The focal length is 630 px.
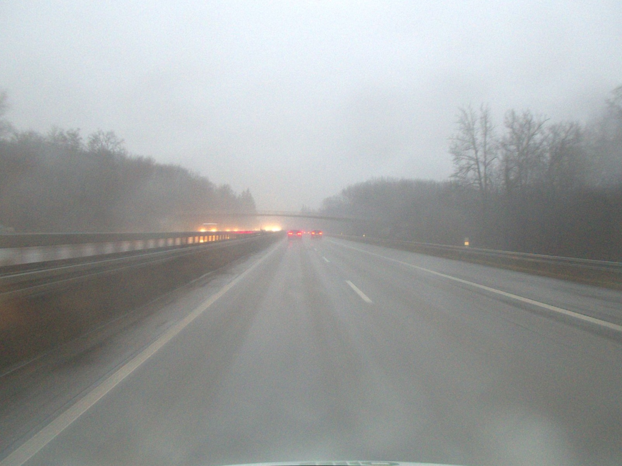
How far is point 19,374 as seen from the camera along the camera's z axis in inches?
248

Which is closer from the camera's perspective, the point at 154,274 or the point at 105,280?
the point at 105,280

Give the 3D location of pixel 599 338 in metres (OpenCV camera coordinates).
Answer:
(4.24, 1.48, 9.19)

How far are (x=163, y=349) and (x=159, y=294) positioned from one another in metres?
4.87

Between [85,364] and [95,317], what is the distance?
60.7 inches

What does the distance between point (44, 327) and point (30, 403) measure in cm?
219

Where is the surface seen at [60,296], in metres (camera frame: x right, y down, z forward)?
(-3.46, 0.83, 8.71)

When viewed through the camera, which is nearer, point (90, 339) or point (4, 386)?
point (4, 386)

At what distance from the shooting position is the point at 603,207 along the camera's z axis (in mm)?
45745

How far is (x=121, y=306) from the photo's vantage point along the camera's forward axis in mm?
10579

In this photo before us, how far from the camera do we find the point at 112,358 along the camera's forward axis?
24.5 feet

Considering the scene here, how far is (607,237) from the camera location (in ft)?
151

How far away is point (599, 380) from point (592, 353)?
1.56 metres

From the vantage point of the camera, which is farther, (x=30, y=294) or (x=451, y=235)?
(x=451, y=235)

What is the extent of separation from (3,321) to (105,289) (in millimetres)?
2024

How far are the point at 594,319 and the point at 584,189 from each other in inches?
1518

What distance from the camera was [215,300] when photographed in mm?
13932

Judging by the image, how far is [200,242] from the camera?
86.8 feet

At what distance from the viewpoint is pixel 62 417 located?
201 inches

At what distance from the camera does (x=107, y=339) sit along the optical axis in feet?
28.7

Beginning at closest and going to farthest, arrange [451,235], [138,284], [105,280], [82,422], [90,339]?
[82,422], [90,339], [105,280], [138,284], [451,235]

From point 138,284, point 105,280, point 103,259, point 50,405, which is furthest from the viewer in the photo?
point 103,259

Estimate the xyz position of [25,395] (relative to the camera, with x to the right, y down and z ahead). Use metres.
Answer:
(-2.66, 1.44, 5.88)
